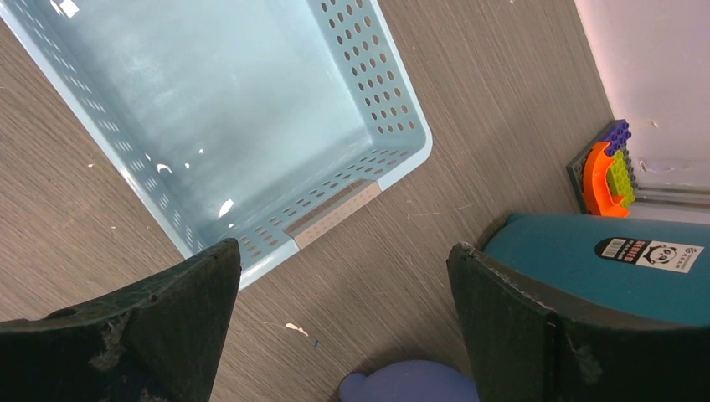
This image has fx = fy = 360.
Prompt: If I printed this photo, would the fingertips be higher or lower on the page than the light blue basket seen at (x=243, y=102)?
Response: lower

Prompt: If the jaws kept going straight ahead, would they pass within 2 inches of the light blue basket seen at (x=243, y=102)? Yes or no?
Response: no

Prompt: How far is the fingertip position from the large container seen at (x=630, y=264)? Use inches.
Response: 11 inches

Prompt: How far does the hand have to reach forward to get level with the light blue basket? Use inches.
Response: 7 inches

